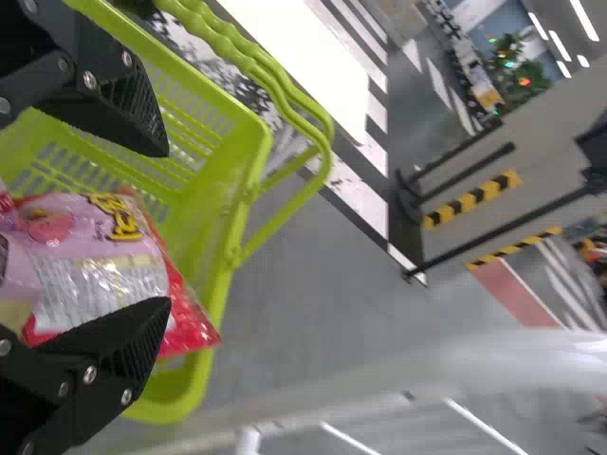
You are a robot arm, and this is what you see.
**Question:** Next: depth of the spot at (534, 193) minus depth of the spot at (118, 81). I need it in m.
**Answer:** 2.52m

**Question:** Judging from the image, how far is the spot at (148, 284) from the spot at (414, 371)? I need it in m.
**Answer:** 0.19m

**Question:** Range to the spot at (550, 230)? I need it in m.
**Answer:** 2.77m

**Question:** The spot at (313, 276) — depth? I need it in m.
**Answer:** 1.82m

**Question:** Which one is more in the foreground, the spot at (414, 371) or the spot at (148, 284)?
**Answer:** the spot at (414, 371)

